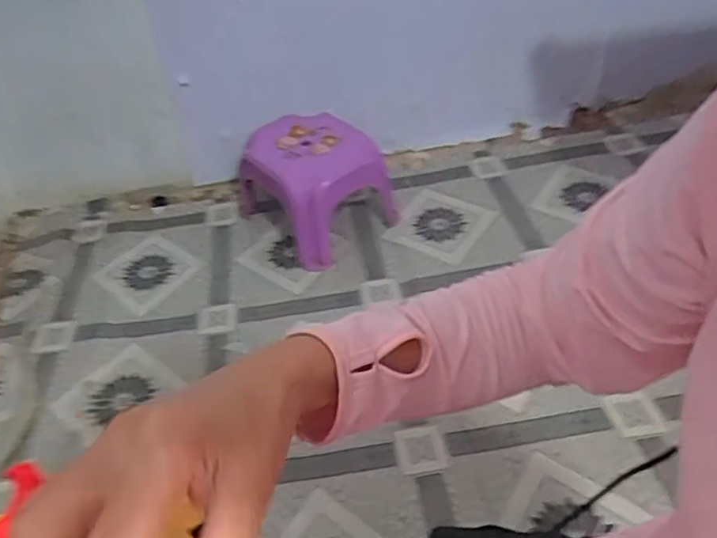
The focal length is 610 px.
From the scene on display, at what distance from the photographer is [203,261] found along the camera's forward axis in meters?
1.520

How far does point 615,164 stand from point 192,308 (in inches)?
45.28

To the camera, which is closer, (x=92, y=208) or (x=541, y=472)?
(x=541, y=472)

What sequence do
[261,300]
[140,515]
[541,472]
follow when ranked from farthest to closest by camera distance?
[261,300] → [541,472] → [140,515]

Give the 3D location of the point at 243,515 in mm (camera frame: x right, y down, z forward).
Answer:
(-42, 89, 218)

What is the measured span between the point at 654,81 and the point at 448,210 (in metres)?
0.769

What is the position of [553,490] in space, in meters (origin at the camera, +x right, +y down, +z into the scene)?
(0.312, 0.355, 0.997)

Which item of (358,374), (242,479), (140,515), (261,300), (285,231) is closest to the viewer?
(140,515)

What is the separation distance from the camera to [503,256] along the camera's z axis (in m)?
1.449

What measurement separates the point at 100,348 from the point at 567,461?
3.188 ft

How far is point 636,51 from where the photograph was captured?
1755mm

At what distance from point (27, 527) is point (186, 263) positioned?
136.4cm

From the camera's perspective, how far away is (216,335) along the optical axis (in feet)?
4.389

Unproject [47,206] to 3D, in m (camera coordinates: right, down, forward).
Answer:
(-0.880, -0.178, 1.676)

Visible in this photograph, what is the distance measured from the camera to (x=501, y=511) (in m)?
0.989

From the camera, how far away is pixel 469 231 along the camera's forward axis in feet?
4.996

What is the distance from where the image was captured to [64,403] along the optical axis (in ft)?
3.875

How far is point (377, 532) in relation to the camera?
3.189 ft

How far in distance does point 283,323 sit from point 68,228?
0.770m

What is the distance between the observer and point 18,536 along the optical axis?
194 mm

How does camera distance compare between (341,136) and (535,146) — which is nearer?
(341,136)

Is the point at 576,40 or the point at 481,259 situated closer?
the point at 481,259

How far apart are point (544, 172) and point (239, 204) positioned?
2.731ft
